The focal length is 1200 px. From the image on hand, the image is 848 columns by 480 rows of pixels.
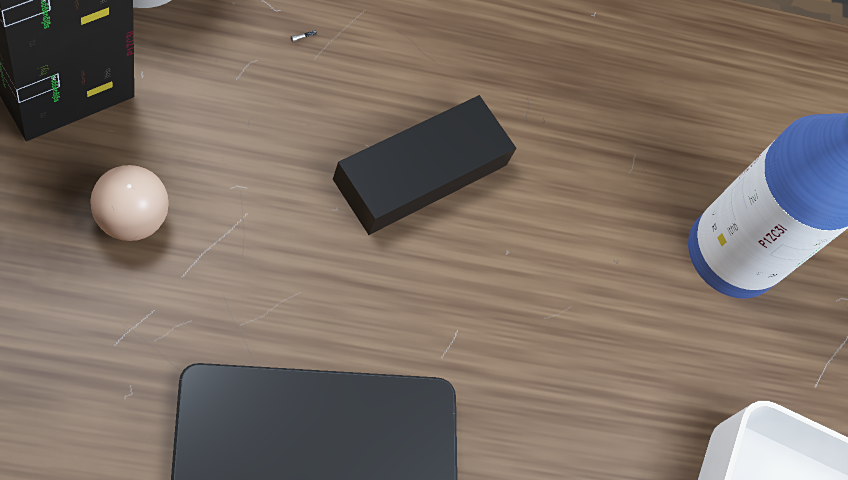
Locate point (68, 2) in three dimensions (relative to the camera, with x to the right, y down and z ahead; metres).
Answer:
(-0.180, -0.120, 0.605)

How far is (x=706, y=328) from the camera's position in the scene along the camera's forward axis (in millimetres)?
745

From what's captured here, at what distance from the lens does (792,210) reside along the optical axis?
659 mm

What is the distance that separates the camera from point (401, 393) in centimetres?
67.7

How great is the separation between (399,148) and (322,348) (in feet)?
0.429

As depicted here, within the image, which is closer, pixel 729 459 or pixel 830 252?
pixel 729 459

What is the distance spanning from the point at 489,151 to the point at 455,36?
0.333 feet

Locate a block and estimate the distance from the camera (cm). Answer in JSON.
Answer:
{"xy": [423, 164], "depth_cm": 72.3}

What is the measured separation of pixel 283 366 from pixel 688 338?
25.1 centimetres

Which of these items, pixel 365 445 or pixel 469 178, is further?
pixel 469 178

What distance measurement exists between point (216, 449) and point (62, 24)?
0.238m

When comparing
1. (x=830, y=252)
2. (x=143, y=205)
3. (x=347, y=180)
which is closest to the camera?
(x=143, y=205)

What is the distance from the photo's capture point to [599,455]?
0.696 meters

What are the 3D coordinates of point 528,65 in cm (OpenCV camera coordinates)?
(7.0, -11.6, 79.7)

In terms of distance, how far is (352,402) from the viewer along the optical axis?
26.34 inches

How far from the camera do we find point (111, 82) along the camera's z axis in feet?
2.283

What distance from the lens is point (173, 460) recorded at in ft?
2.089

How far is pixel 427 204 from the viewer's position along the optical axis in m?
0.737
